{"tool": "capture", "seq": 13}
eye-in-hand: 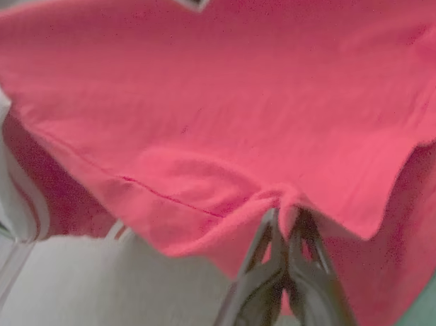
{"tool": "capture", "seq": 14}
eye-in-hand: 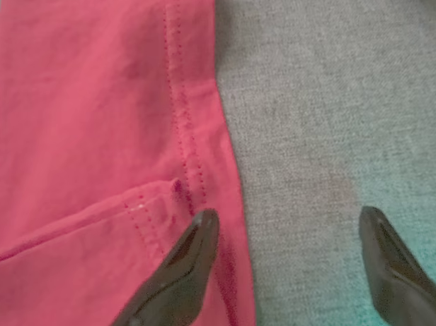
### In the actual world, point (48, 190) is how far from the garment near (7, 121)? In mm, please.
37 millimetres

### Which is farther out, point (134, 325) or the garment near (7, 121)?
the garment near (7, 121)

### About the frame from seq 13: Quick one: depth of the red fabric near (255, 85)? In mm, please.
194 millimetres

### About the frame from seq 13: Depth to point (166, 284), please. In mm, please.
217 millimetres

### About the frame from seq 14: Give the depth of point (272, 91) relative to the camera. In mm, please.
127 millimetres

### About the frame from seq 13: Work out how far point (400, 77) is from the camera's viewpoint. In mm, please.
150 millimetres

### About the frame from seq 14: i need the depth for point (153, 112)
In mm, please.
131 millimetres

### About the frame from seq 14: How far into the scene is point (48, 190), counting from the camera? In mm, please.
126 millimetres

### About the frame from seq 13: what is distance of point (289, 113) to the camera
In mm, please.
179 millimetres

